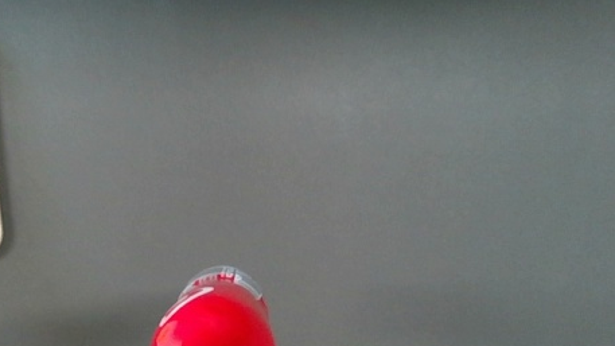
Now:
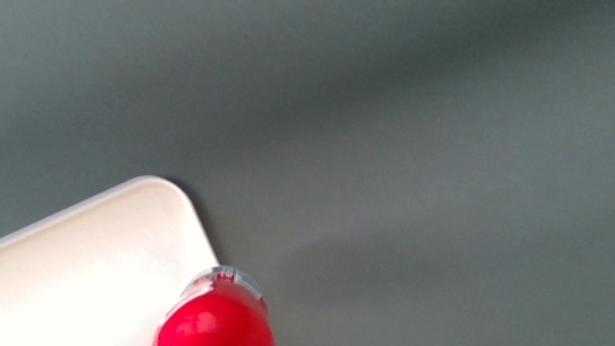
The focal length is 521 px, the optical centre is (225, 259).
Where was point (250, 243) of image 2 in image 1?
[16, 79]
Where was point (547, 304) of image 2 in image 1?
[226, 214]
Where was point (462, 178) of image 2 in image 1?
[193, 90]
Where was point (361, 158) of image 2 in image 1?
[121, 45]
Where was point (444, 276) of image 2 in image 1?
[156, 162]
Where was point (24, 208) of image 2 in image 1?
out of view
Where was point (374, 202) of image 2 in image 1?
[120, 84]
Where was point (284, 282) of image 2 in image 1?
[32, 120]
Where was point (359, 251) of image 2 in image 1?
[97, 118]
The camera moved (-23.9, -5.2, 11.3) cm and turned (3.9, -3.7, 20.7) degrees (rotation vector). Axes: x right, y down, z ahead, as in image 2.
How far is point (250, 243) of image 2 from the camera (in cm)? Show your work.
In image 1: (16, 79)
Lens distortion: small
Without the rotation = (16, 79) rotated by (-3.9, 3.7, -20.7) degrees = (15, 197)
Shift in x = 15 − 250 = -235 px
Pixels from centre = 15 − 225 = -210 px
Depth = (focal length × move right − pixels from centre × move ahead) ÷ shift = (521 × (-23.9) − (-210) × 11.3) ÷ (-235) = (-12451.9 − (-2373)) ÷ (-235) = -10078.9 ÷ (-235) = 42.9 cm
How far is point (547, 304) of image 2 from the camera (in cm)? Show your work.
In image 1: (226, 214)
Lens distortion: small
Without the rotation = (226, 214) rotated by (-3.9, 3.7, -20.7) degrees = (249, 245)
Shift in x = 249 − 547 = -298 px
Pixels from centre = 249 − 225 = 24 px
Depth = (focal length × move right − pixels from centre × move ahead) ÷ shift = (521 × (-23.9) − 24 × 11.3) ÷ (-298) = (-12451.9 − 271.2) ÷ (-298) = -12723.1 ÷ (-298) = 42.7 cm
